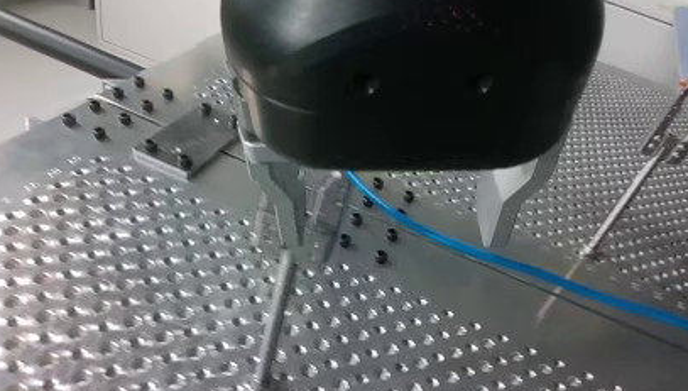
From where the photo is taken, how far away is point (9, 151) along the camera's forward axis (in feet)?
1.240

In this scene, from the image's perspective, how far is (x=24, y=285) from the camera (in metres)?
0.295

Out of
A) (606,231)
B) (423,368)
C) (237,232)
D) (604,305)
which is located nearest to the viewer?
(423,368)

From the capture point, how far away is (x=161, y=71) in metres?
0.520

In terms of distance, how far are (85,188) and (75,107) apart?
4.36 inches

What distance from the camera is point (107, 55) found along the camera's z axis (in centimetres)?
57.3

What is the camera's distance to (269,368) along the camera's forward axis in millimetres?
272

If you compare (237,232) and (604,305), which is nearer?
(237,232)

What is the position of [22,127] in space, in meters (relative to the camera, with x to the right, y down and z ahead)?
(-0.914, -0.192, 1.492)

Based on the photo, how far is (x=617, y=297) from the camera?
41.4cm

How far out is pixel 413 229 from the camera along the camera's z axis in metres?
0.420

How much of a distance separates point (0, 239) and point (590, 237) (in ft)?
1.538

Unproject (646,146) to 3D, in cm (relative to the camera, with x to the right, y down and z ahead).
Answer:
(23.3, -3.8, 39.4)

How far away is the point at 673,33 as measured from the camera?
1.280m

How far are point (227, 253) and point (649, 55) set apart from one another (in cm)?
136.9

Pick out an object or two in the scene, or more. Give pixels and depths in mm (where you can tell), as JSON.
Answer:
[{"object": "cable", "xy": [514, 266]}, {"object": "post", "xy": [276, 322], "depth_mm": 247}]

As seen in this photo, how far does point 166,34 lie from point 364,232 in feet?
5.383
